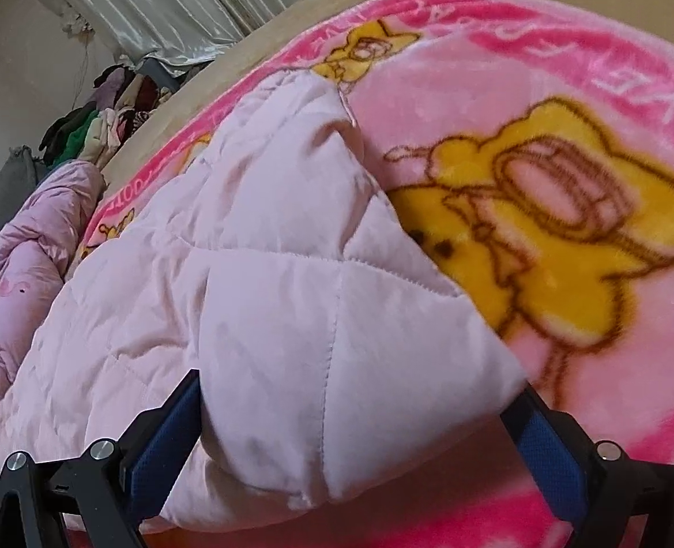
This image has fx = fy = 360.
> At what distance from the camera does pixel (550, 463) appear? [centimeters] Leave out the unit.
6.9
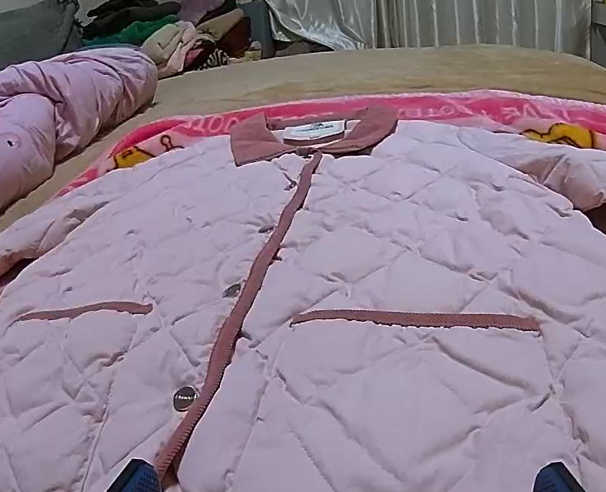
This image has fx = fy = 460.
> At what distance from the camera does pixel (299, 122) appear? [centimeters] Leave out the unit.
70.8
